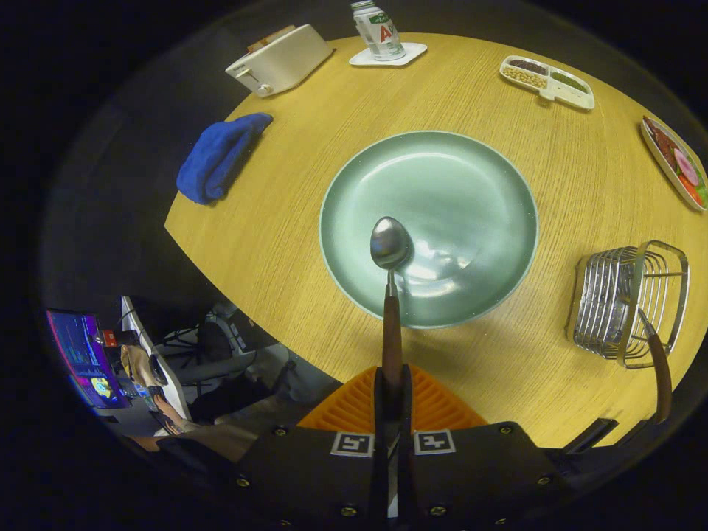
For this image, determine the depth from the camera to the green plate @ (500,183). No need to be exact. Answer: around 8 in
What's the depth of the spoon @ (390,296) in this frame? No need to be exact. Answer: around 7 in
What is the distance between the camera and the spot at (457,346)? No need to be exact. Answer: around 8 in
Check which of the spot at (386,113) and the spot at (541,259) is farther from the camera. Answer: the spot at (386,113)
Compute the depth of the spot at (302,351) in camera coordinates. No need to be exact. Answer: around 11 in
